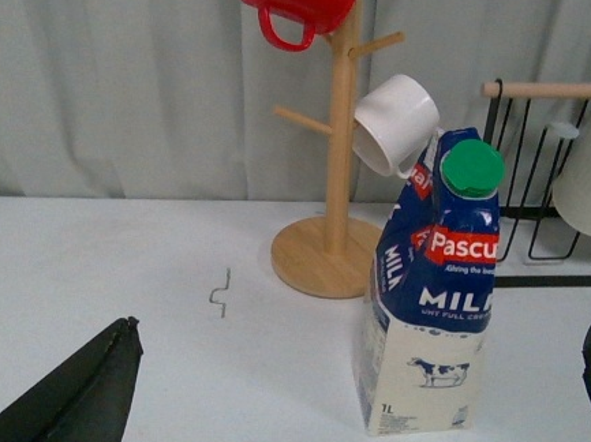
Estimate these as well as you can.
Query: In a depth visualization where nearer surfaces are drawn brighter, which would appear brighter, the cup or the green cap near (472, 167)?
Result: the green cap
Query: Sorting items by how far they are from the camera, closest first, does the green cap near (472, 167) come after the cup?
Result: no
